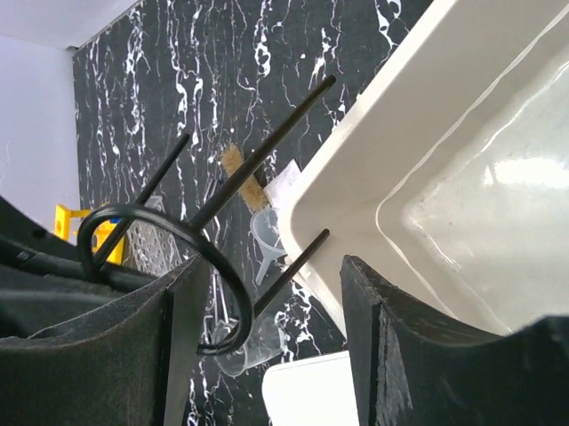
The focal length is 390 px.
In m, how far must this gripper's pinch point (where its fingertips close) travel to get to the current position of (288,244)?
0.11

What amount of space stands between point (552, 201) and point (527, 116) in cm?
6.6

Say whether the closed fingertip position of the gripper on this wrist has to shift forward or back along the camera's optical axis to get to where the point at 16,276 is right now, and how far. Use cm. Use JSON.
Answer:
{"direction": "forward", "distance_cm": 2.0}

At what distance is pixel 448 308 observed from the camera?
309mm

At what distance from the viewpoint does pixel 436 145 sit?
29.0 centimetres

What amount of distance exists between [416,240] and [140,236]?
0.49 meters

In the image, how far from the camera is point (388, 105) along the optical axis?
0.719ft

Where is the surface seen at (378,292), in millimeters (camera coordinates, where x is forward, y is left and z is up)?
(99, -24, -21)

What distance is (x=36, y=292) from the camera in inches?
6.54

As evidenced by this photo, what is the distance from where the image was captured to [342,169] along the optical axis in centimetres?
24.3

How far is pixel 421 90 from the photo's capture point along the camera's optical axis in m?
0.23

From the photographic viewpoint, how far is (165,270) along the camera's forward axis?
61.7 cm

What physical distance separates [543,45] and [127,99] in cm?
63.4

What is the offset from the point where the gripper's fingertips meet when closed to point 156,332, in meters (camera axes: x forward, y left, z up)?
(-0.059, 0.025, -0.009)

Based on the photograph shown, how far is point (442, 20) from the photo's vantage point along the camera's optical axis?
0.19 metres

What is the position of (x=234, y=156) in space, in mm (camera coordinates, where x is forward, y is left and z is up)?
(474, 61, 69)

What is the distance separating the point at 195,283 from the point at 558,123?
0.928 ft

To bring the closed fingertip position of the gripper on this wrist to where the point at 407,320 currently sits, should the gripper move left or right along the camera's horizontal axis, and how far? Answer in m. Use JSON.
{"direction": "right", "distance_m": 0.030}

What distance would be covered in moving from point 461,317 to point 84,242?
0.915ft

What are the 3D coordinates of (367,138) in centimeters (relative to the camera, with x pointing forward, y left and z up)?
(23.3, -5.0, 4.5)

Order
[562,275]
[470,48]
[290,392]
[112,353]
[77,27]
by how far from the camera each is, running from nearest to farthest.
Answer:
1. [112,353]
2. [470,48]
3. [562,275]
4. [290,392]
5. [77,27]

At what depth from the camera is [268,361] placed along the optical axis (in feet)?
1.56

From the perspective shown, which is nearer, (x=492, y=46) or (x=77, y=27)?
(x=492, y=46)

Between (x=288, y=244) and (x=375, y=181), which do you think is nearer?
(x=288, y=244)

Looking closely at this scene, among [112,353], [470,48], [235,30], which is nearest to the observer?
[112,353]

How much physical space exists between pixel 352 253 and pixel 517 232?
0.13m

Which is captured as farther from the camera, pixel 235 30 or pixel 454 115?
pixel 235 30
